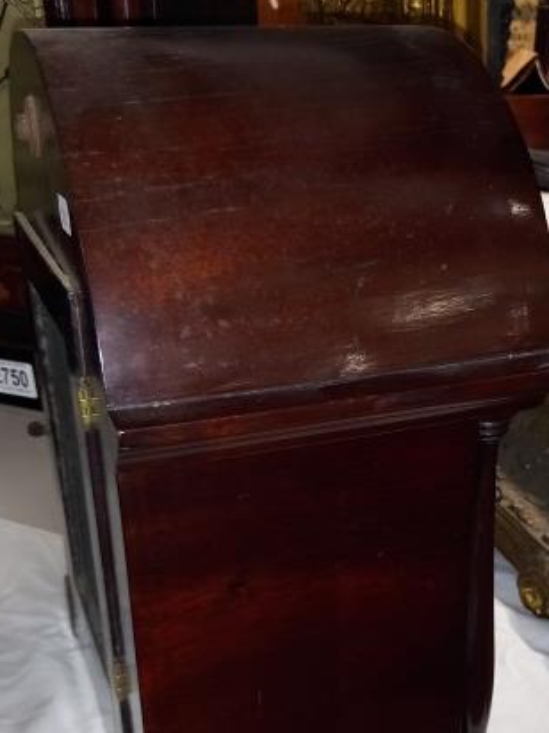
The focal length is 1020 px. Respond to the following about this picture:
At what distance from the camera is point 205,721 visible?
0.69 meters

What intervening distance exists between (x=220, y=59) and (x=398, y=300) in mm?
210

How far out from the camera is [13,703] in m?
1.04

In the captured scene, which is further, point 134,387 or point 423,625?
point 423,625

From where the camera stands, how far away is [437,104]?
2.29 feet

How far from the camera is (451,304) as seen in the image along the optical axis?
0.64 m

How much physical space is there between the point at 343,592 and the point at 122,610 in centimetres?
16

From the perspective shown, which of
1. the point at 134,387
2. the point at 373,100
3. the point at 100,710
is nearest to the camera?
the point at 134,387

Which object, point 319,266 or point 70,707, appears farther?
point 70,707

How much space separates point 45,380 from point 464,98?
0.54m

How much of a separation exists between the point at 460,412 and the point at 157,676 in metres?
0.27

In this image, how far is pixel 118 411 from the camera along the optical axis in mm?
574

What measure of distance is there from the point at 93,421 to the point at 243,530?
12 cm

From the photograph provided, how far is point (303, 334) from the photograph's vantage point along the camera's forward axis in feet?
2.01

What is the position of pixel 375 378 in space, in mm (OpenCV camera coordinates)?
(62, 8, 621)

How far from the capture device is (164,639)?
2.18 feet

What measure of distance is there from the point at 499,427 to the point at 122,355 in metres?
0.26

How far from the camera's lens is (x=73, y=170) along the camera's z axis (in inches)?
24.2

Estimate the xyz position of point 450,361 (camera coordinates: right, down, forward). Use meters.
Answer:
(0.11, 0.00, 0.64)

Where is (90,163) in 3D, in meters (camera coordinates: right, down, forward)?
(-0.11, -0.12, 0.62)

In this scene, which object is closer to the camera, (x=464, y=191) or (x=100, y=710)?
(x=464, y=191)

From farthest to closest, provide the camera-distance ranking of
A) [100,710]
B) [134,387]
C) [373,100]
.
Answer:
[100,710] > [373,100] > [134,387]

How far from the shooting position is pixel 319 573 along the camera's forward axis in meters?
0.68
